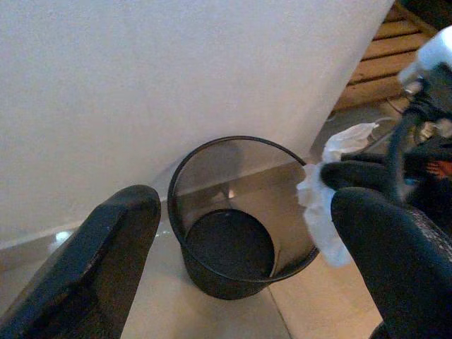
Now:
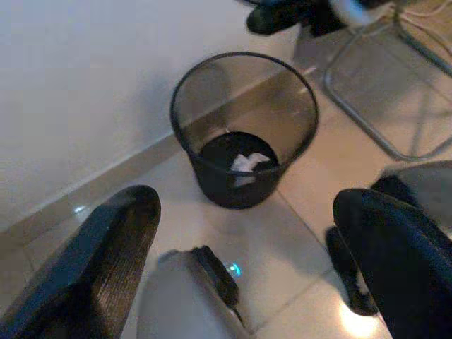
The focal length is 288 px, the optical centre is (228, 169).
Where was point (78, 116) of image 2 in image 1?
[72, 167]
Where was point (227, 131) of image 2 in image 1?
[229, 206]
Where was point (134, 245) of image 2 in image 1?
on the gripper
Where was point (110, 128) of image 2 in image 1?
[105, 184]
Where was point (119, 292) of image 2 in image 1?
on the gripper
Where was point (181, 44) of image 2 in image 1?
[200, 119]
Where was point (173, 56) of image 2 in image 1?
[188, 128]
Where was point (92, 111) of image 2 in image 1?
[89, 165]
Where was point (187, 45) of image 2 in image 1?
[205, 120]
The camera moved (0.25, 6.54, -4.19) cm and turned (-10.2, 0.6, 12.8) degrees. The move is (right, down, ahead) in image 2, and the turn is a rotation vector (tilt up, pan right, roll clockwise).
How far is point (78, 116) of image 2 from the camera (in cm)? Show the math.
Same point in image 1: (72, 167)
Lens distortion: small
Corrected for the turn = (72, 167) rotated by (10.2, -0.6, -12.8) degrees = (65, 151)
Disparity in y = 151 − 116 = 35 px
Pixels from centre = 151 − 169 = -18 px
Depth = (focal length × move down − pixels from centre × move ahead) ÷ disparity = (288 × 6.54 − (-18) × (-4.19)) ÷ 35 = (1883.52 − 75.42) ÷ 35 = 1808.1 ÷ 35 = 51.7 cm
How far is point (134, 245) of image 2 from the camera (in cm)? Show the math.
Same point in image 1: it moves with the camera, so can't triangulate
Depth by eye ≈ 7.8 cm
